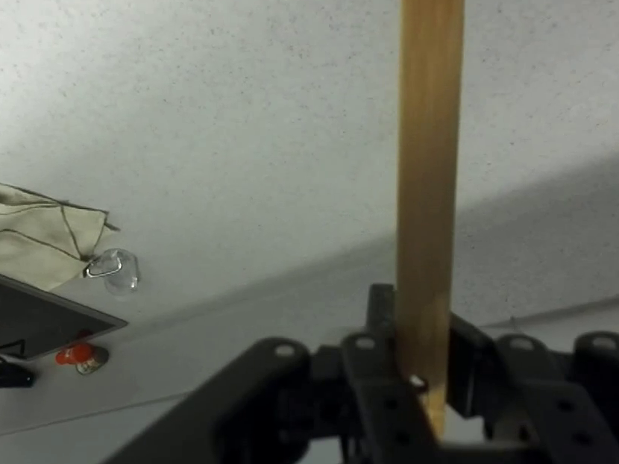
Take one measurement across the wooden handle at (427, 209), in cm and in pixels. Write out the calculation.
Real span ≈ 1.2 cm
Edge pixels: (397, 209), (455, 210)
Apparent span = √((455 − 397)² + (210 − 209)²) = 58 px
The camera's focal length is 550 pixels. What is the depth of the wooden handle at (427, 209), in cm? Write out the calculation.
Distance from the camera = focal length × real span / apparent span = 550 × 1.2 / 58 = 11.4 cm
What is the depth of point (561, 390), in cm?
10.1
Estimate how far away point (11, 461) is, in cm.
105.4
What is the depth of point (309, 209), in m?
0.534
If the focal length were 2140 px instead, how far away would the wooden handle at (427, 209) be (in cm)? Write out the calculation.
Distance from the camera = focal length × real span / apparent span = 2140 × 1.2 / 58 = 44.3 cm
